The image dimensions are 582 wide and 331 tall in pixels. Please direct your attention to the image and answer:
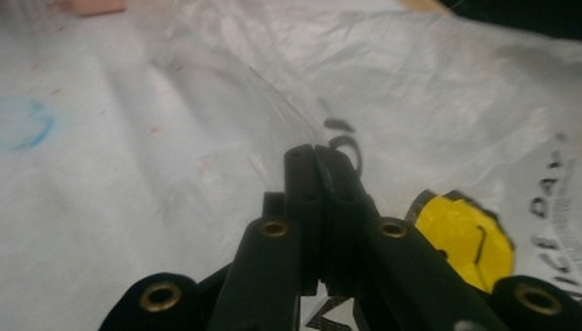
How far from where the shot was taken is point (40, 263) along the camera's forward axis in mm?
167

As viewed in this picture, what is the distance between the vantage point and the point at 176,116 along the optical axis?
0.237 metres

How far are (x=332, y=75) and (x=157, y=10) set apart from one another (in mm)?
158

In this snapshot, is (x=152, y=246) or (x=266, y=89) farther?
(x=266, y=89)

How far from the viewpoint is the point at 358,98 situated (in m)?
0.277

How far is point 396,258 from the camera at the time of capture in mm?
65

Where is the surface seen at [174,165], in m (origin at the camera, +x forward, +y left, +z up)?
(0.215, 0.073, 0.000)

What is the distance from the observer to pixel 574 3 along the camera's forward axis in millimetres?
1360

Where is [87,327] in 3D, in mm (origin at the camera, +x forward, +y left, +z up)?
(157, 95, -75)

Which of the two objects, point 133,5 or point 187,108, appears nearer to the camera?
point 187,108

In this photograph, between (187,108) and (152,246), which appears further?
(187,108)

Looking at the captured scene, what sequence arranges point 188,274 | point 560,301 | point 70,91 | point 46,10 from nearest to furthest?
point 560,301 < point 188,274 < point 70,91 < point 46,10

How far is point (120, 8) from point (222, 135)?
0.508 ft

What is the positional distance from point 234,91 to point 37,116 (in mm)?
131

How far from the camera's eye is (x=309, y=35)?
314 millimetres

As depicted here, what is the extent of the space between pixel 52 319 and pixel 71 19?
229 mm

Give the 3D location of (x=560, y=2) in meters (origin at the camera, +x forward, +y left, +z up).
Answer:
(1.409, -1.098, 0.664)

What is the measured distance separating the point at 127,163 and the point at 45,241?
5.9 centimetres

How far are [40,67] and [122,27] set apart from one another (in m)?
0.071

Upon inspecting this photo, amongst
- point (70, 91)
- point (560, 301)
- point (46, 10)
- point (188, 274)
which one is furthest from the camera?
point (46, 10)

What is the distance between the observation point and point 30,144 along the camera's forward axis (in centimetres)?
20.2

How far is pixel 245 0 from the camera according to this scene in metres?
0.336

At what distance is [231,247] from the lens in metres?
0.193
